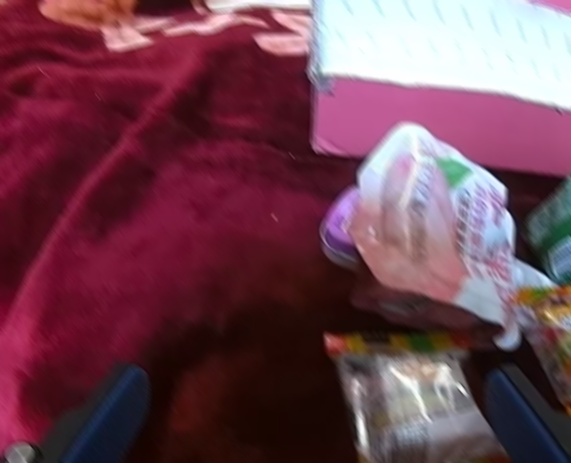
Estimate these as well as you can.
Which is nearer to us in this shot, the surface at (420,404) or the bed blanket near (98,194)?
It's the surface at (420,404).
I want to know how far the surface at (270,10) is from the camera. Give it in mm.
Roughly 397 millimetres from the viewpoint.
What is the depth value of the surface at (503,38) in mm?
Around 298 millimetres.
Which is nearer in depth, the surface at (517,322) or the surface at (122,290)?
The surface at (517,322) is in front.
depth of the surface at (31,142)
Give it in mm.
The depth is 203 millimetres.
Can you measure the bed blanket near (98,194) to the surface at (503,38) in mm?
About 342 millimetres.
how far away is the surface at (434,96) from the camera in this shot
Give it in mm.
184 millimetres.
